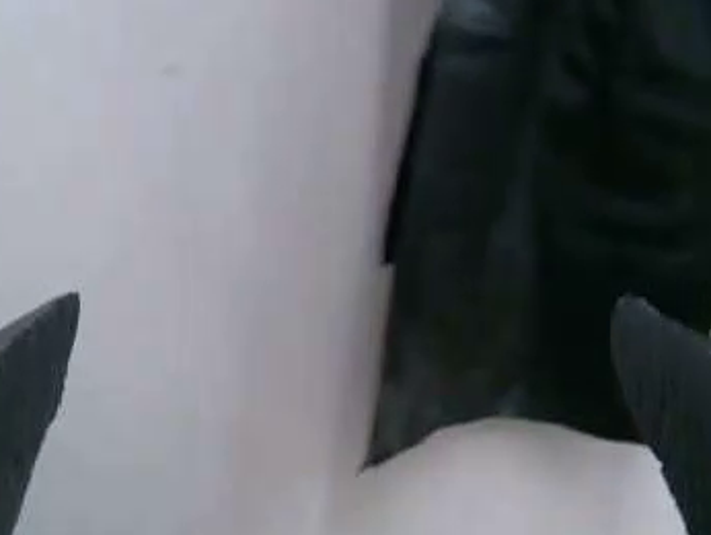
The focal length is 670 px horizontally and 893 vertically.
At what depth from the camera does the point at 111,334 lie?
434mm

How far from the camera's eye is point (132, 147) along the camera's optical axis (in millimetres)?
410

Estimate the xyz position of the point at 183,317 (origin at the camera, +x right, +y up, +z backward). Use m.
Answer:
(-0.118, -0.026, -0.447)

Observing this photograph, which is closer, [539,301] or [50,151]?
[50,151]

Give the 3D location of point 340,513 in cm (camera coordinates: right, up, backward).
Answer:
(-1.4, -14.9, -53.2)

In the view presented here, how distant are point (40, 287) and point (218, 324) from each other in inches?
4.66

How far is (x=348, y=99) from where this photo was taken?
44.8 cm

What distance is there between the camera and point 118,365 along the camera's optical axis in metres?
0.441

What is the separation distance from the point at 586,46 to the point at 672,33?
6.2 cm

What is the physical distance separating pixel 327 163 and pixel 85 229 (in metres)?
0.162

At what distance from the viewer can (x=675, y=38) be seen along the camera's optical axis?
1.500 feet

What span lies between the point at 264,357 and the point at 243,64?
6.03 inches

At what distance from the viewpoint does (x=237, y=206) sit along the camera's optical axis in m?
0.440

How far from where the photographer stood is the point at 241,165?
43.5 centimetres

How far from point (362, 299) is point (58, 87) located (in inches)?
9.08

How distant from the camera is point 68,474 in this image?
0.449 meters

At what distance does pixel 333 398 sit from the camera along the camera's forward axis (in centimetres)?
50.2

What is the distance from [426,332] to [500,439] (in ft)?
0.589

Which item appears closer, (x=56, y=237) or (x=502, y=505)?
(x=56, y=237)

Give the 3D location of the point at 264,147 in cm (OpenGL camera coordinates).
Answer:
(-6.1, 5.8, -43.6)
